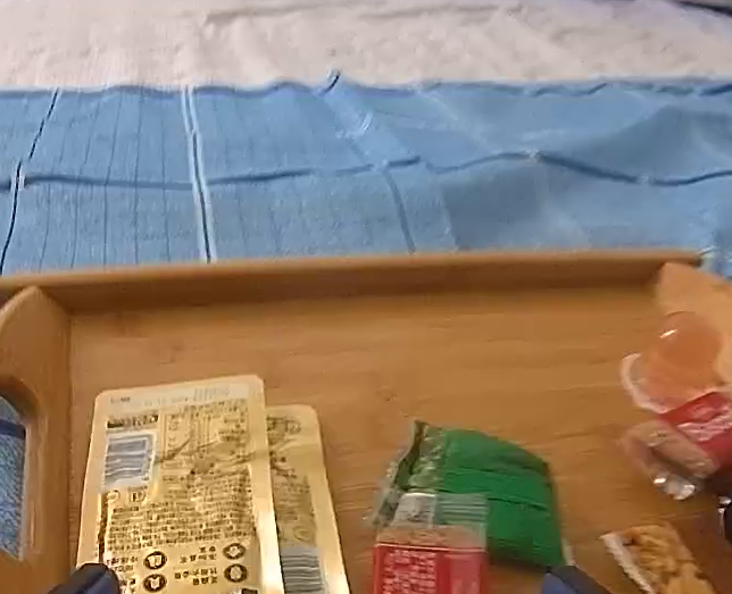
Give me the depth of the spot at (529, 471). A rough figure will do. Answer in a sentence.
It's about 28 centimeters away.
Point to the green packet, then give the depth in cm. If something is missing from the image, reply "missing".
(489, 493), 27 centimeters
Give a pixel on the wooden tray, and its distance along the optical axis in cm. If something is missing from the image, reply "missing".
(364, 323), 38 centimeters
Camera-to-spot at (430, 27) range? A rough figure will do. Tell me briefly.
Roughly 91 centimeters.
